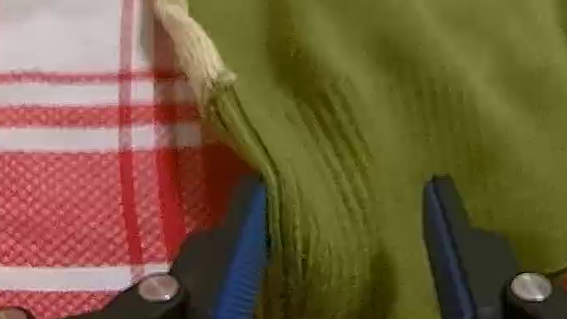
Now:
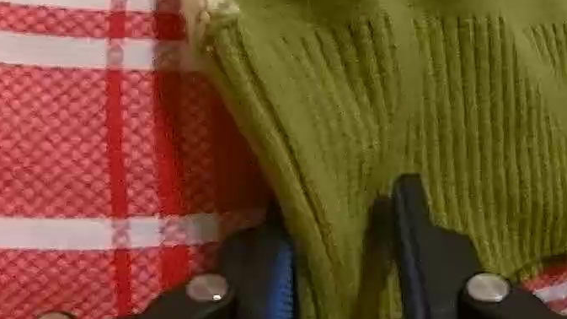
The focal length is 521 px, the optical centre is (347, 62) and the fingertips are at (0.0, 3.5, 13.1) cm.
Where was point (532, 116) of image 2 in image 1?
[496, 155]
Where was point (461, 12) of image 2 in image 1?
[416, 70]
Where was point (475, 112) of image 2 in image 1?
[438, 156]
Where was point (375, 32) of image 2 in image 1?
[341, 95]
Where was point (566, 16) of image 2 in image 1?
[527, 58]
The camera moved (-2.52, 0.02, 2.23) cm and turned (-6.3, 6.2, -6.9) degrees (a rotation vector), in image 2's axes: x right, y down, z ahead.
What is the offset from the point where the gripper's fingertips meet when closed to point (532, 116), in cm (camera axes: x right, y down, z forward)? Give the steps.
In image 1: (496, 155)
Lens distortion: small
Corrected for the turn = (496, 155) rotated by (6.3, -6.2, 6.9) degrees = (427, 109)
Shift in x = 427 - 532 = -105 px
Pixels from centre = 427 - 347 = 80 px
Depth = (focal length · move right - pixels from centre · move ahead) / shift = (521 · (-2.52) - 80 · 2.23) / (-105) = (-1312.92 - 178.4) / (-105) = -1491.32 / (-105) = 14.2 cm
Right of the camera ≈ 5.3 cm
Down from the camera ≈ 1.5 cm
From the fingertips = (right, down, depth) - fingertips = (5.3, 1.5, 14.2) - (0.0, 3.5, 13.1) = (5.3, -2.0, 1.1) cm
Would closing now pinch that exact spot? no
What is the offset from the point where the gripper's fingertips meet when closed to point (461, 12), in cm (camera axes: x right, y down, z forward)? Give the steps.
In image 1: (416, 70)
Lens distortion: small
Corrected for the turn = (416, 70) rotated by (6.3, -6.2, 6.9) degrees = (361, 18)
Shift in x = 361 - 461 = -100 px
Pixels from centre = 361 - 347 = 14 px
Depth = (focal length · move right - pixels from centre · move ahead) / shift = (521 · (-2.52) - 14 · 2.23) / (-100) = (-1312.92 - 31.22) / (-100) = -1344.14 / (-100) = 13.4 cm
Right of the camera = (x - centre x) · depth / focal length = (461 - 347) · 13.4 / 521 = 2.9 cm
Down from the camera = (y - centre y) · depth / focal length = (12 - 62) · 13.4 / 521 = -1.3 cm
From the fingertips = (right, down, depth) - fingertips = (2.9, -1.3, 13.4) - (0.0, 3.5, 13.1) = (2.9, -4.8, 0.3) cm
Would closing now pinch that exact spot? no
